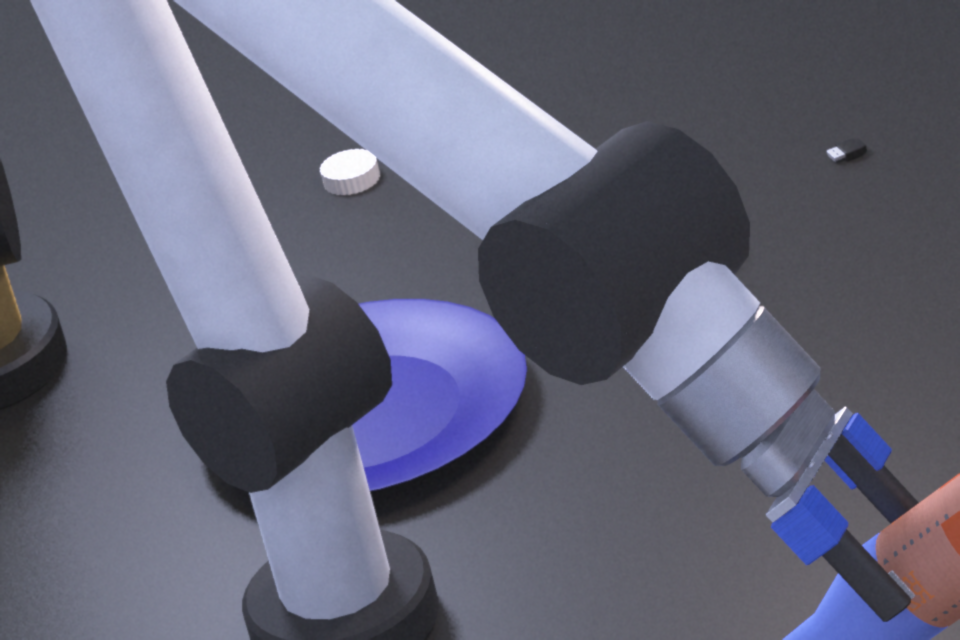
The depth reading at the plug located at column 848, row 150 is 2.4 metres.
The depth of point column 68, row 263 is 2.5 metres.
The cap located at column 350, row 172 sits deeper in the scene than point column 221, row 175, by 0.7 metres.
